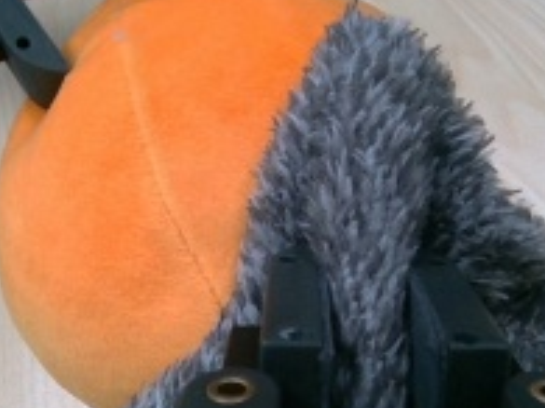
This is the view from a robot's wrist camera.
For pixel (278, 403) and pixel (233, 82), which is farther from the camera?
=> pixel (233, 82)
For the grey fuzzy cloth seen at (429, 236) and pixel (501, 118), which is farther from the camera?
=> pixel (501, 118)
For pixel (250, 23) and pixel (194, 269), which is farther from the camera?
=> pixel (250, 23)
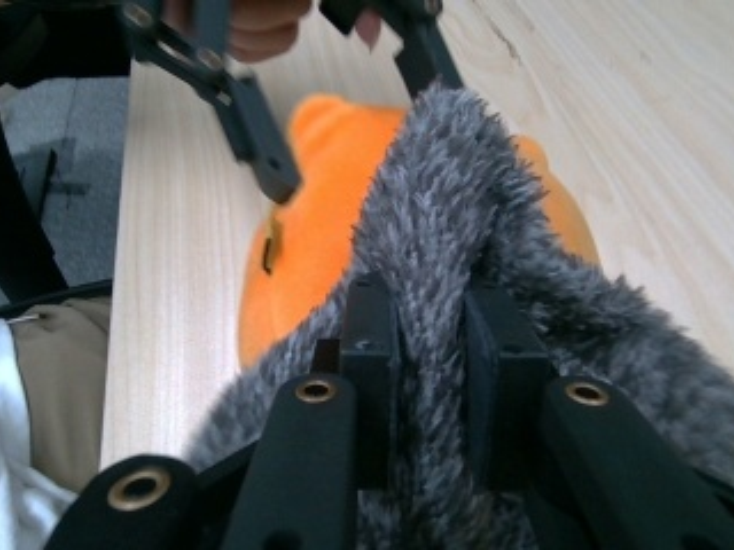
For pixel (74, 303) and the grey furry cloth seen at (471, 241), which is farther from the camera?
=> pixel (74, 303)
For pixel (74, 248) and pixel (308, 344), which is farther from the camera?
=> pixel (74, 248)
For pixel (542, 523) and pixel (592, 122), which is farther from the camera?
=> pixel (592, 122)
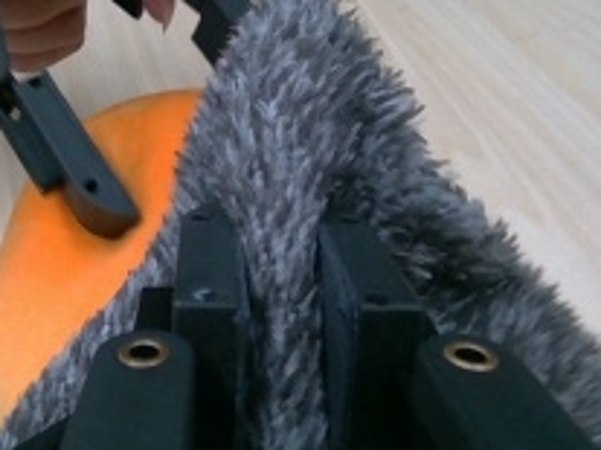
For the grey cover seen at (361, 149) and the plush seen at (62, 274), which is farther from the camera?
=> plush
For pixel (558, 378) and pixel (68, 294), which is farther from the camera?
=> pixel (68, 294)
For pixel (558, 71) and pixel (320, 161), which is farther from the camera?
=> pixel (558, 71)
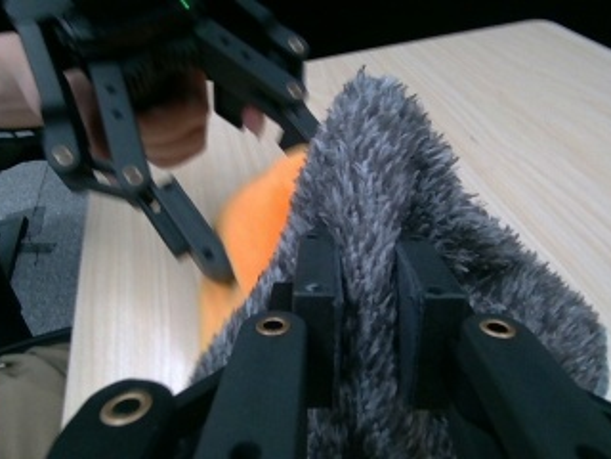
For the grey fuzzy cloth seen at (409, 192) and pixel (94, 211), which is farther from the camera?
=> pixel (94, 211)
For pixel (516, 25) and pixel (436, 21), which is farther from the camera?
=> pixel (436, 21)
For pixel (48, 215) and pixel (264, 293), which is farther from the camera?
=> pixel (48, 215)
